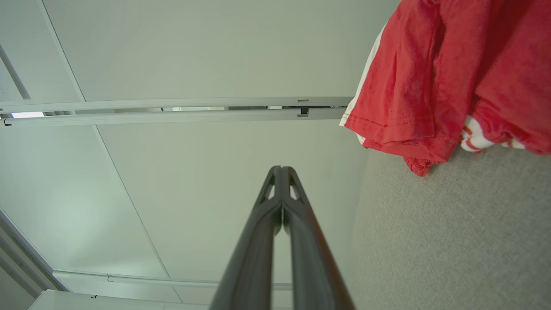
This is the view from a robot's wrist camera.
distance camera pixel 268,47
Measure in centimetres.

36.6 centimeters.

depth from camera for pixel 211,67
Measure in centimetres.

38.3 centimeters.

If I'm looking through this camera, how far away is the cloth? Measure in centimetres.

12.8 centimeters.

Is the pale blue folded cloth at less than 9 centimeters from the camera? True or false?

Not in this picture.

